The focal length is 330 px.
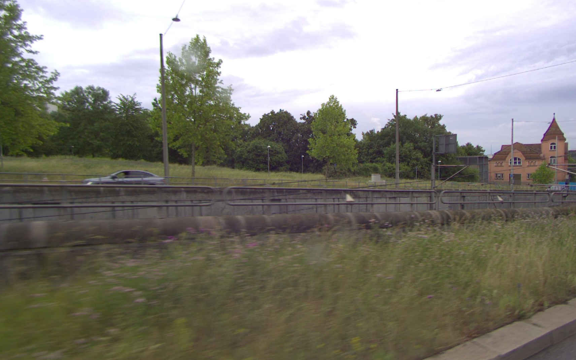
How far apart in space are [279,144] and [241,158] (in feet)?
21.8

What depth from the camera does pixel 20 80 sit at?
21793mm

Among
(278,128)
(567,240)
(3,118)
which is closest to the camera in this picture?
(567,240)

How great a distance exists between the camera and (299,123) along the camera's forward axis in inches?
2448

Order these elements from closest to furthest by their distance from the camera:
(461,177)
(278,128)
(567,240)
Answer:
(567,240), (278,128), (461,177)

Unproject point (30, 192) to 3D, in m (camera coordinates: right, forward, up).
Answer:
(-9.11, 11.77, -0.44)

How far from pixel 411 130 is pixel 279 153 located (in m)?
31.8

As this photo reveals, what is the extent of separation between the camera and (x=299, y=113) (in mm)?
60402

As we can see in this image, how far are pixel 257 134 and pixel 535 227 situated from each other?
5787cm

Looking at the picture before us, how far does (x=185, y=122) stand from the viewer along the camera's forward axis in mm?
27370

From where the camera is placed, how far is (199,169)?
4134cm

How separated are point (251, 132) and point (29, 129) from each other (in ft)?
143

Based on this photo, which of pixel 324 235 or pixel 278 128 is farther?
pixel 278 128

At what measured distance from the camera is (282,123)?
201 feet

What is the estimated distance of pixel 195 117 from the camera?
30.7 meters

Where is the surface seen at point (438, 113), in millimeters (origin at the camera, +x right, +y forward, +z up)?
(33188, 73234, 14201)

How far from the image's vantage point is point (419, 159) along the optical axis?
211 ft

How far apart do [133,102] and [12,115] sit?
33.8 metres

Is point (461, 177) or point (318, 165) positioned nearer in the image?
point (318, 165)

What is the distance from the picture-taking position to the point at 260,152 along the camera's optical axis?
51.6m

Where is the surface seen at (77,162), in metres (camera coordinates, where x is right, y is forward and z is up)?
(-21.51, 33.96, 1.69)

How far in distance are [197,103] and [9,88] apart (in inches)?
519
